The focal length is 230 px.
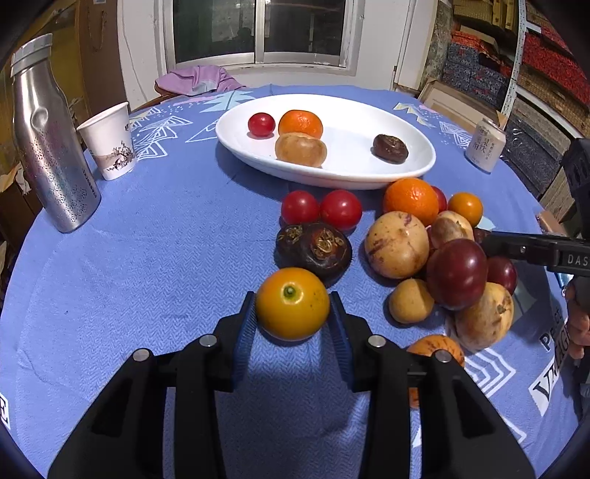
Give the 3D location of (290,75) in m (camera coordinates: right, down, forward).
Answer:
(-0.005, -0.973, 1.060)

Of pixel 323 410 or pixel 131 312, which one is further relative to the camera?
pixel 131 312

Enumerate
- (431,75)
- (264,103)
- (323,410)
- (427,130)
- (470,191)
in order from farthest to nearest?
(431,75) → (427,130) → (264,103) → (470,191) → (323,410)

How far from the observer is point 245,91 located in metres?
0.41

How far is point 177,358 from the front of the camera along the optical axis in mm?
71

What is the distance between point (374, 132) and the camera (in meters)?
0.28

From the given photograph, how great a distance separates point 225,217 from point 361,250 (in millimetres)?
105

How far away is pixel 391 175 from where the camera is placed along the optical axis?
0.16 meters

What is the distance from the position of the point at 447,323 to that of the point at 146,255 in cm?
22.1

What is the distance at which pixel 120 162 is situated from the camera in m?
0.20

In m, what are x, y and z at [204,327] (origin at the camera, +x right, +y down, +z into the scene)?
(-0.050, 0.048, 0.116)

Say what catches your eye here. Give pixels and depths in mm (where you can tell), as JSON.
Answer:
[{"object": "dark mangosteen", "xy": [389, 148], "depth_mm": 215}, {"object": "white oval plate", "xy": [412, 173], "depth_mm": 161}, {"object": "paper cup", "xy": [109, 141], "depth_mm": 176}, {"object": "steel bottle", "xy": [52, 147]}, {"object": "small yellow-orange citrus", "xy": [292, 303], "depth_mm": 102}]

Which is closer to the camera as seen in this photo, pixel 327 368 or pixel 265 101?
pixel 327 368

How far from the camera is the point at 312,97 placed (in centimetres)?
30.9

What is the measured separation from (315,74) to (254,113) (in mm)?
1161

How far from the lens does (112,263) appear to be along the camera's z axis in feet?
0.45

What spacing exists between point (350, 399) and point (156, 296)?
130mm

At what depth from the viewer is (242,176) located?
0.21 meters
